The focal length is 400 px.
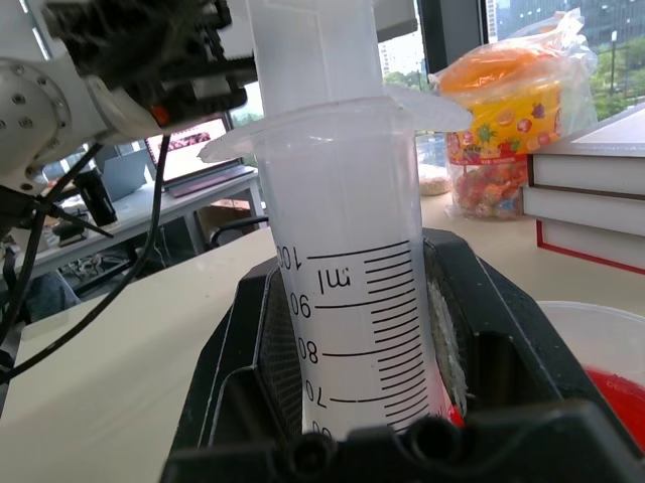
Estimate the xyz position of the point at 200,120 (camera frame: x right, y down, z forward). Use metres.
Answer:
(-0.063, -0.063, 0.209)

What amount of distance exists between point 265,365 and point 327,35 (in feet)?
0.199

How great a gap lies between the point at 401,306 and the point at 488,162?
1.390 feet

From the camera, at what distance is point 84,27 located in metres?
0.160

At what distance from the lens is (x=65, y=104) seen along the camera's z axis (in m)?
0.217

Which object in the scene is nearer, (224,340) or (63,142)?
(224,340)

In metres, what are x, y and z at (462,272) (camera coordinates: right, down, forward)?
(0.025, 0.006, 0.072)

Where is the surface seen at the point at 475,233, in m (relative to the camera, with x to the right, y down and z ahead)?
(0.180, -0.008, 0.465)

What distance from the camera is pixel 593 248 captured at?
355 millimetres

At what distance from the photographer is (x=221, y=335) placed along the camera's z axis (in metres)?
0.068

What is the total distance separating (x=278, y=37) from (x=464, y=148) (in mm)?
429

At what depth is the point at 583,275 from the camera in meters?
0.351

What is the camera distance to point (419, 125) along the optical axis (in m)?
0.079

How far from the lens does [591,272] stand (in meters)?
0.352

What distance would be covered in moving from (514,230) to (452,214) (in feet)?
0.300

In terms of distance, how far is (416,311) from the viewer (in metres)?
0.082

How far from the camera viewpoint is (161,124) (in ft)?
0.721

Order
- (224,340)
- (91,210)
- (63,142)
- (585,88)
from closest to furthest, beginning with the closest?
1. (224,340)
2. (63,142)
3. (585,88)
4. (91,210)

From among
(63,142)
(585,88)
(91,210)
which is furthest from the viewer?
(91,210)

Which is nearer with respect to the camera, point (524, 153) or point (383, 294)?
point (383, 294)

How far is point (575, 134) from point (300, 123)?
0.417 m

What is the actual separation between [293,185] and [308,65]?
2.3cm

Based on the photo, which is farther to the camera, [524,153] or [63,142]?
[524,153]
